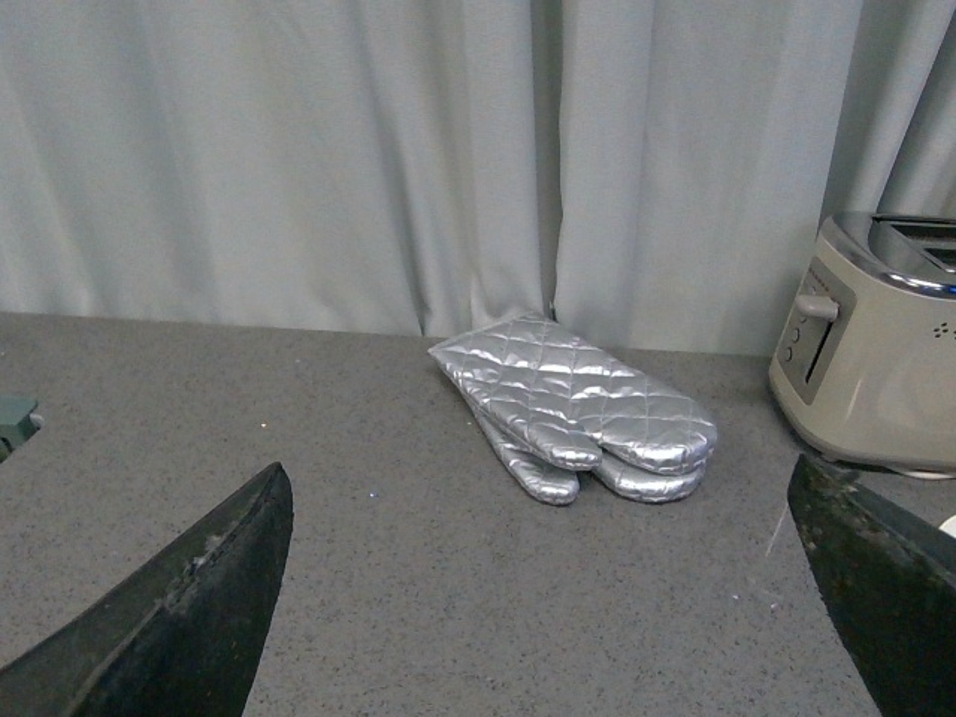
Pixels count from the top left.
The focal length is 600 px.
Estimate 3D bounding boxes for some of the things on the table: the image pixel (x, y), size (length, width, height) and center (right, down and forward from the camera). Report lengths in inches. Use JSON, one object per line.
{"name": "silver oven mitt", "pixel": [545, 483], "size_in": [4.9, 1.3, 0.8], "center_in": [1.3, 3.4, 20.3]}

